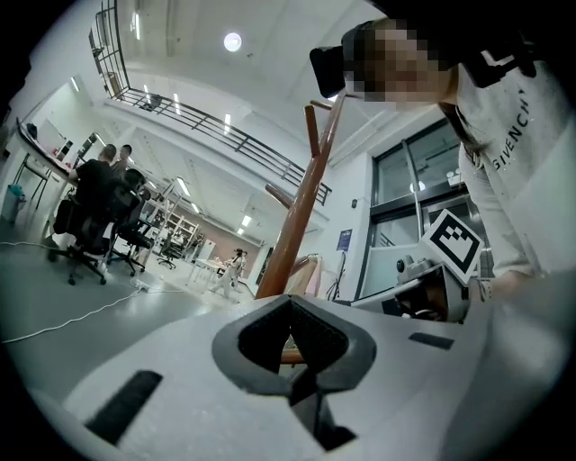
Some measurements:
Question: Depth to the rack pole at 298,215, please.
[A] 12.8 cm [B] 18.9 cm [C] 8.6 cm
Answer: [B]

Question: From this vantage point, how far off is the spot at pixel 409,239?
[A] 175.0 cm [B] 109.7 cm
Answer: [A]

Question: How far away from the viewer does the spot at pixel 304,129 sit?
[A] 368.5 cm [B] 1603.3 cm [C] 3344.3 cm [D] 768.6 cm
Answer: [A]

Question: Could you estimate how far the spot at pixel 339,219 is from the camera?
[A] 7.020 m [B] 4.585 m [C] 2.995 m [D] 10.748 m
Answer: [C]

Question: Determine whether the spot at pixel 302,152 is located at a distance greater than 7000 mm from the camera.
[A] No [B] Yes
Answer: [A]

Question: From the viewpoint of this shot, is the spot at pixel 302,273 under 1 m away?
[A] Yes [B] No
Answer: [B]

